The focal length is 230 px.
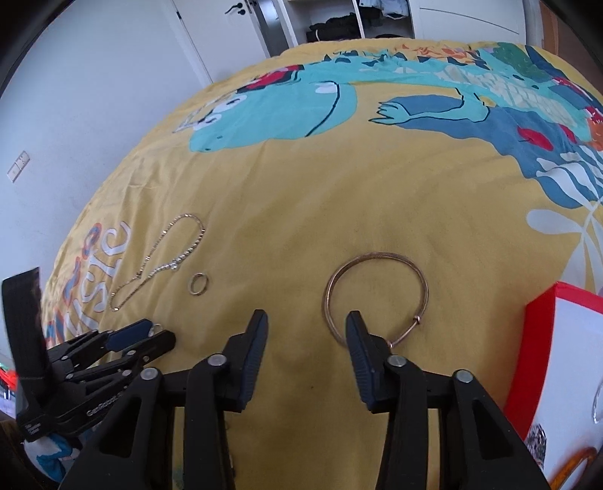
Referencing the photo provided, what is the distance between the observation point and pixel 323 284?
156 millimetres

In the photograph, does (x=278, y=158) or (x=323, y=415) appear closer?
(x=323, y=415)

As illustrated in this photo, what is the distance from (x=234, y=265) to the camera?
18.3 centimetres

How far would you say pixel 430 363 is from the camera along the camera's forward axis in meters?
0.11

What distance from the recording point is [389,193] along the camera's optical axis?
0.18 metres

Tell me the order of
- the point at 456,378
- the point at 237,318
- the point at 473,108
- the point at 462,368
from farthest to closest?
the point at 473,108
the point at 237,318
the point at 462,368
the point at 456,378

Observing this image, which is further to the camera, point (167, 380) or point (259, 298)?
point (259, 298)

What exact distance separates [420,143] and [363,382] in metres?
0.22

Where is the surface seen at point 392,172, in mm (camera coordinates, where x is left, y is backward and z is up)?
(-75, -187, 75)

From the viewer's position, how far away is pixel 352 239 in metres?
0.17

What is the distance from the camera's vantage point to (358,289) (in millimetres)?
148

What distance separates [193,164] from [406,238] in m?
0.31

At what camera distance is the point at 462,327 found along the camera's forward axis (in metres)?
0.11

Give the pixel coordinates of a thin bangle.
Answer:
[377,296]

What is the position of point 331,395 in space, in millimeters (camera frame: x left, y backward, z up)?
(-14, -118, -80)

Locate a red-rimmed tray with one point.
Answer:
(534, 339)

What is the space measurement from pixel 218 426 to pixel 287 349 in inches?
3.67

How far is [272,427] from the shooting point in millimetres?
113

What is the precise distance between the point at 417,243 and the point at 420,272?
2.3 cm
